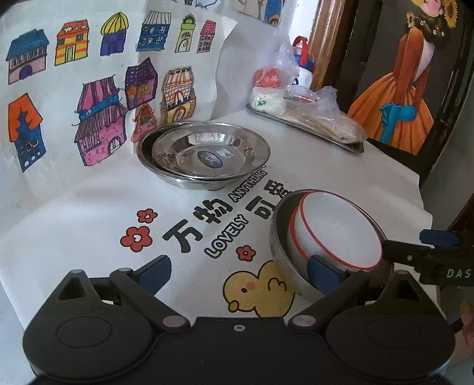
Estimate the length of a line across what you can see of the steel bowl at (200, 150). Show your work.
Physical size ≈ 15.6 cm
Edges: (152, 148), (270, 154)
Size in pixels = sqrt((270 - 152)^2 + (154 - 148)^2) = 118 px
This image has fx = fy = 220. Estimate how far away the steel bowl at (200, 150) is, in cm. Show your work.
Depth = focal length * physical size / size in pixels = 220 * 15.6 / 118 = 29.1 cm
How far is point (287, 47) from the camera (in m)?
0.460
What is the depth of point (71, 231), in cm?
18.0
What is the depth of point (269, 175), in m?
0.321
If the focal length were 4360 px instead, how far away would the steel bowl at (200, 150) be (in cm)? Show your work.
Depth = focal length * physical size / size in pixels = 4360 * 15.6 / 118 = 576.4 cm
